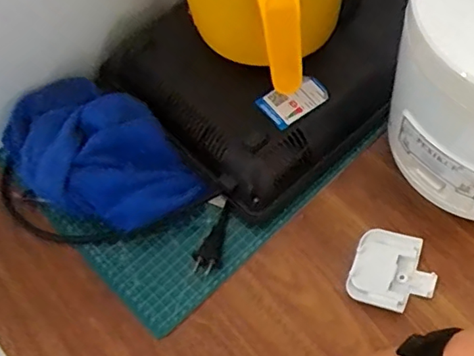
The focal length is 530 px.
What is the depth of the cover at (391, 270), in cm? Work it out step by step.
Edge pixels: (353, 260), (436, 283)
Actual span ~ 8.3 cm
Apparent span = sqrt((436 - 353)**2 + (283 - 260)**2) = 86 px
Distance = focal length * actual span / apparent span = 530 * 8.3 / 86 = 51.2 cm
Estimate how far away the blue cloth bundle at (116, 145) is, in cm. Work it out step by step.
Edge pixels: (42, 87), (147, 225)
Actual span ~ 17.5 cm
Apparent span = sqrt((147 - 42)**2 + (225 - 87)**2) = 173 px
Distance = focal length * actual span / apparent span = 530 * 17.5 / 173 = 53.6 cm
